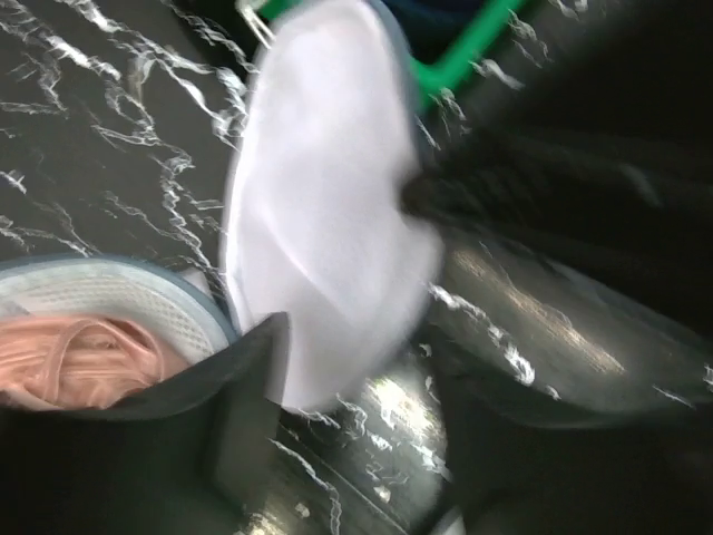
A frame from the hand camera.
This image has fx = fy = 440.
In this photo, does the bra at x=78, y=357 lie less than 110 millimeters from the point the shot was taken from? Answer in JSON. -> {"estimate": false}
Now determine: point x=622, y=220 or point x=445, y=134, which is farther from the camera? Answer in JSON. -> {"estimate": "point x=445, y=134"}
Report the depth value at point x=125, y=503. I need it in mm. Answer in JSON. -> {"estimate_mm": 53}
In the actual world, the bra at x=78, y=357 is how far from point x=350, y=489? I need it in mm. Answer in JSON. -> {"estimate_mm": 170}
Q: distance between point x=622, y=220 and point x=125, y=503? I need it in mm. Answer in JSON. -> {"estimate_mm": 87}
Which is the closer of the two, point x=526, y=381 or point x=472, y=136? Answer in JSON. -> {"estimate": "point x=472, y=136"}
